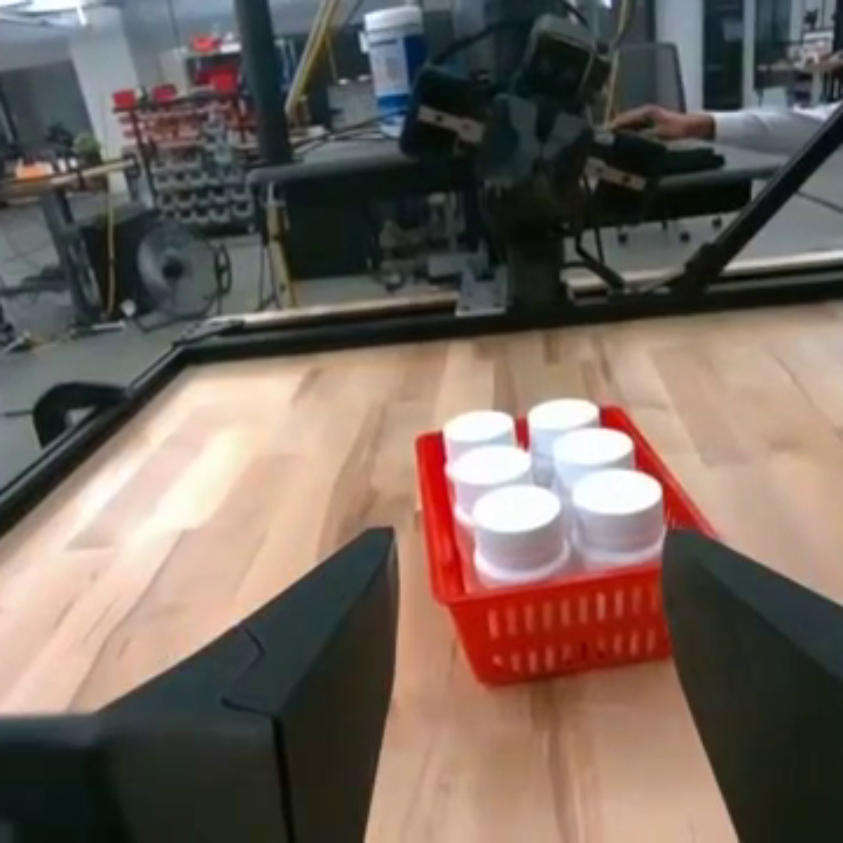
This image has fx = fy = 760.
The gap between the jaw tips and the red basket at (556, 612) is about 8.4 inches.
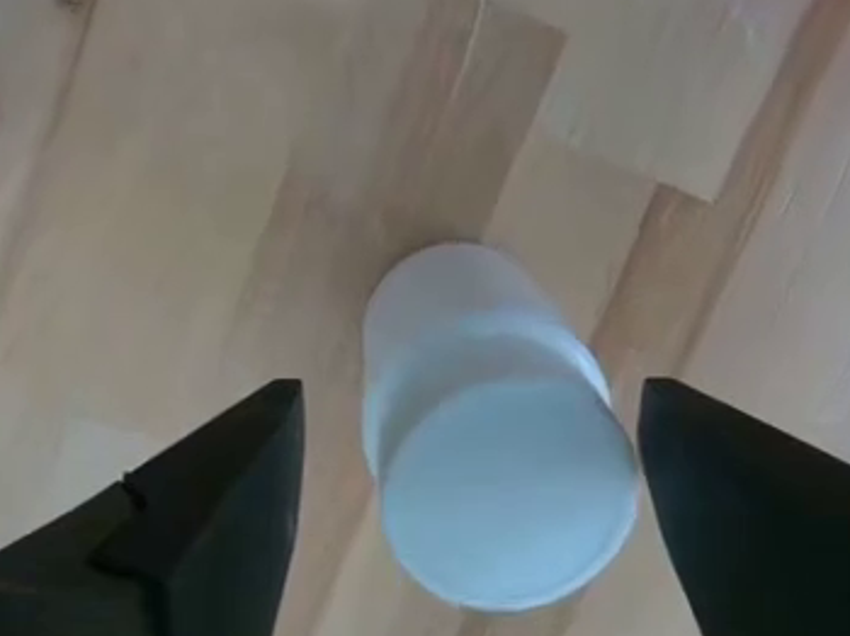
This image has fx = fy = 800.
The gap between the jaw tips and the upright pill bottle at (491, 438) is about 0.2 inches.
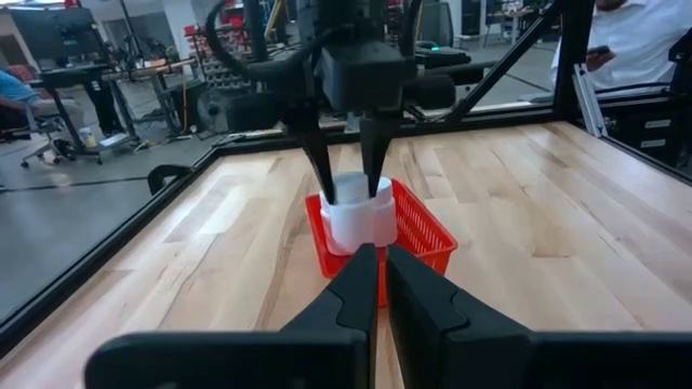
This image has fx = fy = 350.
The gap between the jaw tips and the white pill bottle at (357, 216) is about 8.7 inches.
